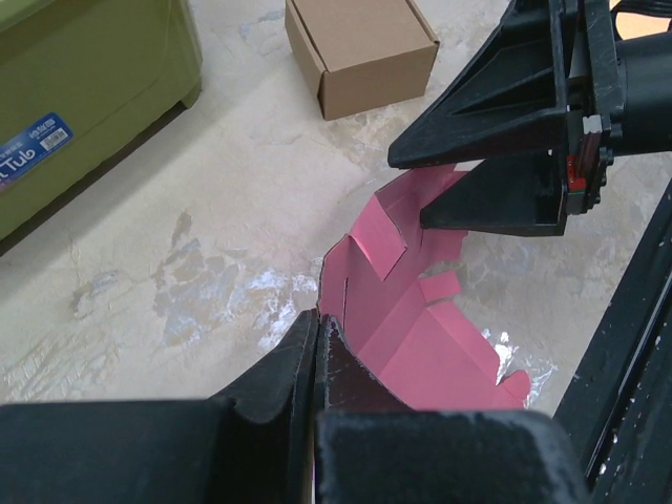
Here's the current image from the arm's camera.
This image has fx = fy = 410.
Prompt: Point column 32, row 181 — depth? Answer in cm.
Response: 30.3 centimetres.

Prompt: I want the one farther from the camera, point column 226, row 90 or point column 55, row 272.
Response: Point column 226, row 90.

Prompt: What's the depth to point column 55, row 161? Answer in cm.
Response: 30.7 centimetres.

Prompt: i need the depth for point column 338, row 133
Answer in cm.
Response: 39.6 centimetres.

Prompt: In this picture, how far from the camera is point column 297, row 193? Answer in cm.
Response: 36.9 centimetres.

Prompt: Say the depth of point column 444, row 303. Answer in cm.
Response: 32.5 centimetres.

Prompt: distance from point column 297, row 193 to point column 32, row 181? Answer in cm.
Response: 20.3 centimetres.

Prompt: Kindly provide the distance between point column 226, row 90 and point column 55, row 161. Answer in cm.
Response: 17.4 centimetres.

